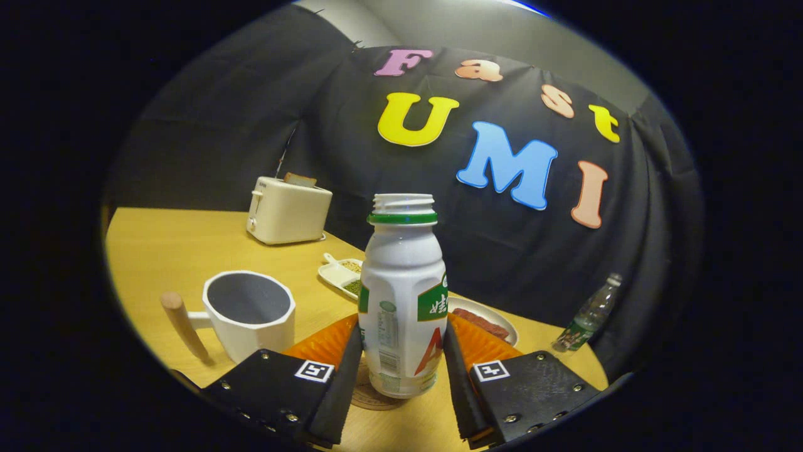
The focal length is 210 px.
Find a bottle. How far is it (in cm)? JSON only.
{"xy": [403, 305], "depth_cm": 9.6}
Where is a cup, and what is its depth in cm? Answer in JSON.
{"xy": [249, 303], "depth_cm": 11.9}
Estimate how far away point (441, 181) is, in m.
0.67
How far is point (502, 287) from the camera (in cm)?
61.2
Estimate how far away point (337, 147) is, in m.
0.81
